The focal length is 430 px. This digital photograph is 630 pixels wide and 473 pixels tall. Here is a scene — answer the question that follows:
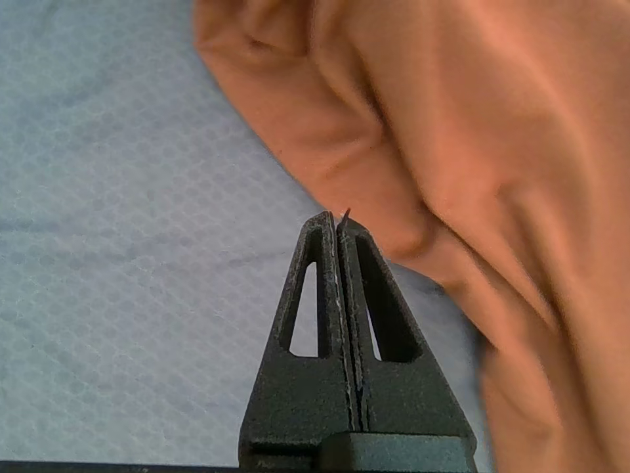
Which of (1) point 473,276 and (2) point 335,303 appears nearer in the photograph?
(2) point 335,303

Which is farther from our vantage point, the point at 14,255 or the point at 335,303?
the point at 14,255

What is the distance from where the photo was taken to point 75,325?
0.655ft

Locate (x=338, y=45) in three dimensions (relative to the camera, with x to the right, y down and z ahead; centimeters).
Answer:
(1.1, -9.1, 20.7)

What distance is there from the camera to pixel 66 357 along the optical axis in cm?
19.8

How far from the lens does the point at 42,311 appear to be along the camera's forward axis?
7.75 inches

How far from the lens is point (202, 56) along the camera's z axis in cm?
21.4

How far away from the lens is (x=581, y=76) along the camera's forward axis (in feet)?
0.776

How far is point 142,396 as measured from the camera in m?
0.205

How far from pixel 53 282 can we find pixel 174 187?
0.240 feet

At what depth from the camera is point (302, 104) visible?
21.3 cm

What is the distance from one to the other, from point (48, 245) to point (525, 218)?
0.809 ft

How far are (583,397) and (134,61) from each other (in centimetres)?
29.8

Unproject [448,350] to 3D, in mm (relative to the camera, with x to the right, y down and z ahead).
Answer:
(75, 64, 244)

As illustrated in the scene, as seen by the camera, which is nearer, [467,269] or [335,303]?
[335,303]

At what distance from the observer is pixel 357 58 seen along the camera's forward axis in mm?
210

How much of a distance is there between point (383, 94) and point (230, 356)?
15.1 cm

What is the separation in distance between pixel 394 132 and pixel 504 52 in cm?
6.3

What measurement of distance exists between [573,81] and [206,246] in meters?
0.214

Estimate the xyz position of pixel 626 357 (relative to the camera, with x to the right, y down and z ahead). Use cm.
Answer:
(17.0, 6.6, 24.0)

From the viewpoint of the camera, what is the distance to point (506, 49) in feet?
0.692
